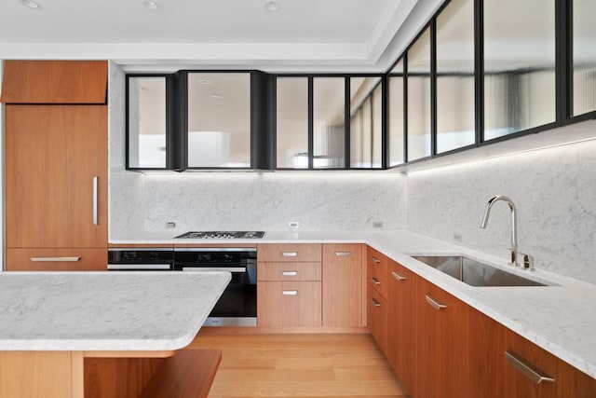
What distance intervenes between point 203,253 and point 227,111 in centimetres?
133

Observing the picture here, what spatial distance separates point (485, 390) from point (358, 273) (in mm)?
1701

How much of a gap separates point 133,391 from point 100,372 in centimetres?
29

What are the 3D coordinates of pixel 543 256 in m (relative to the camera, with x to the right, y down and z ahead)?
(1.24, 0.29, 1.59)

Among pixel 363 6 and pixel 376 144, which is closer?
pixel 363 6

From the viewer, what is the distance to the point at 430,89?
6.84ft

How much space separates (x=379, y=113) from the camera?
9.91ft

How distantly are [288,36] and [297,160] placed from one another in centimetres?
108

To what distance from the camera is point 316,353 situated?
250 cm

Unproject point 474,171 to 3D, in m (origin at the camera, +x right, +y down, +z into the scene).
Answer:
(1.24, -0.20, 2.20)

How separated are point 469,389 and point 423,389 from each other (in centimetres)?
48

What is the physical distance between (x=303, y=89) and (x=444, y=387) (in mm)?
2579

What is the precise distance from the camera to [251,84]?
2.95 meters

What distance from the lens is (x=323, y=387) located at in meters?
2.08

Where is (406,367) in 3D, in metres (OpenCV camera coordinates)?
(0.64, 0.99, 1.84)

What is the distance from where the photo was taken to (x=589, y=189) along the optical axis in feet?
4.48

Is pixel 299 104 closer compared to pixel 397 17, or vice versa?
pixel 397 17

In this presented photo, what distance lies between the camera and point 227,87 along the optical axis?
117 inches

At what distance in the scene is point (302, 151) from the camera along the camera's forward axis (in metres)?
3.05

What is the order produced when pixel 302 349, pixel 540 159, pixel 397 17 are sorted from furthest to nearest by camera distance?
pixel 302 349 → pixel 397 17 → pixel 540 159

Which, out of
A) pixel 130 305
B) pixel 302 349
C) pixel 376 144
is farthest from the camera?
pixel 376 144

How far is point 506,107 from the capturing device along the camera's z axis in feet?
4.59
